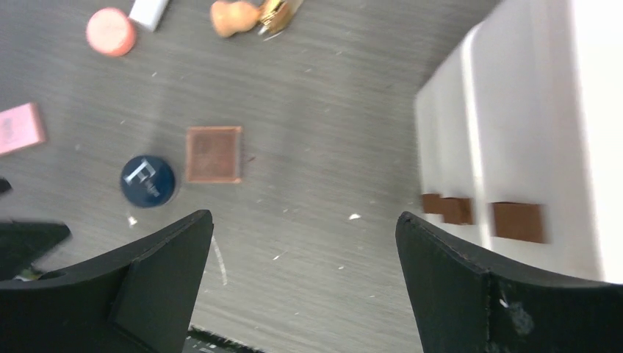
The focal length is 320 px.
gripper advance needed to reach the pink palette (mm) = 223
